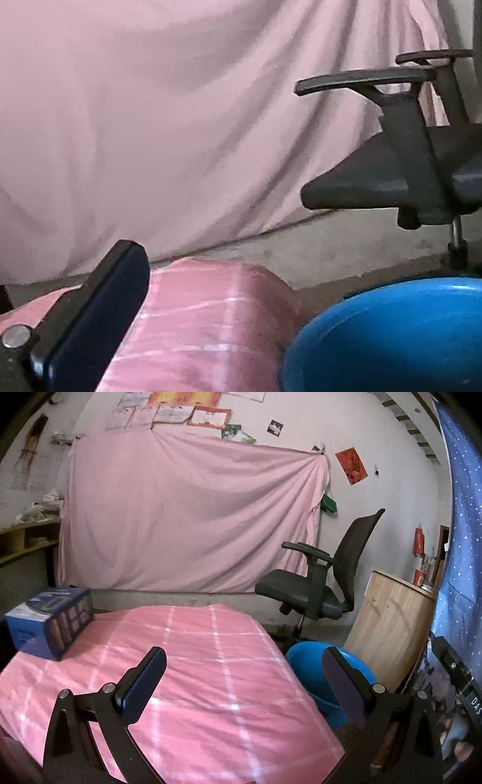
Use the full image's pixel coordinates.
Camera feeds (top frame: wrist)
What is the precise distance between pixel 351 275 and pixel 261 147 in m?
0.559

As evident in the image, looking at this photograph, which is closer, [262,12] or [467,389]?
[467,389]

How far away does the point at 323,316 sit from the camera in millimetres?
452

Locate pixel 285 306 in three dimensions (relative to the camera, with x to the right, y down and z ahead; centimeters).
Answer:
(5.4, 14.5, 54.2)

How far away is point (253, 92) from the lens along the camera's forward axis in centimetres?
125.4

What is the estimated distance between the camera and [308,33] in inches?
46.96

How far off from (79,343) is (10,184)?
1499mm

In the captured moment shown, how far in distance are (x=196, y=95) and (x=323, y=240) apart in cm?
63.0

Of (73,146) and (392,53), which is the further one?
(73,146)

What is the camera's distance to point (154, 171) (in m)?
1.334

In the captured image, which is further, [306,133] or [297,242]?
[297,242]

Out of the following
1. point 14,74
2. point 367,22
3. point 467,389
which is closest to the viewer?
point 467,389

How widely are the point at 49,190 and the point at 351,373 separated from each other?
3.994 ft

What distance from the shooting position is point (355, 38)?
1.178 meters

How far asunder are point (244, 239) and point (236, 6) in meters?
0.742

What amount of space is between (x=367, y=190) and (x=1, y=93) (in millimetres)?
1255

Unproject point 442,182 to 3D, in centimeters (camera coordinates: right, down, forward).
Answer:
(31.9, -1.6, 62.2)

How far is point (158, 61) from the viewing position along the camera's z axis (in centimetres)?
125.2

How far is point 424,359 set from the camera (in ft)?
1.523

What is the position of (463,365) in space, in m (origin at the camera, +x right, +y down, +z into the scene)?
(0.259, 0.222, 0.441)

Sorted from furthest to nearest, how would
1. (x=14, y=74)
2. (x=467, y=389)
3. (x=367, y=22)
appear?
(x=14, y=74)
(x=367, y=22)
(x=467, y=389)

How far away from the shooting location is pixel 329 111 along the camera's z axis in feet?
4.071

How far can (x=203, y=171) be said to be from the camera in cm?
132.5
